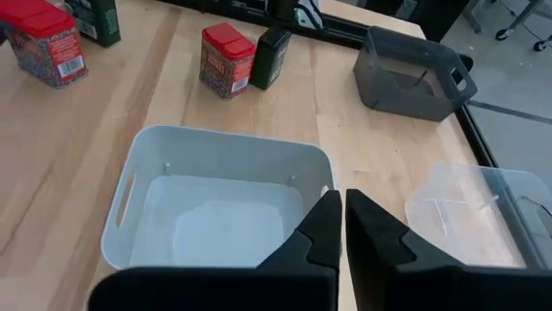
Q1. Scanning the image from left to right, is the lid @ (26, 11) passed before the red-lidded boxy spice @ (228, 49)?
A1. yes

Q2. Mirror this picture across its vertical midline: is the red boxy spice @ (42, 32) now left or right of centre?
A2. right

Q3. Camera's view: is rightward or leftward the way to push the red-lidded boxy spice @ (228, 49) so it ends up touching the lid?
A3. leftward

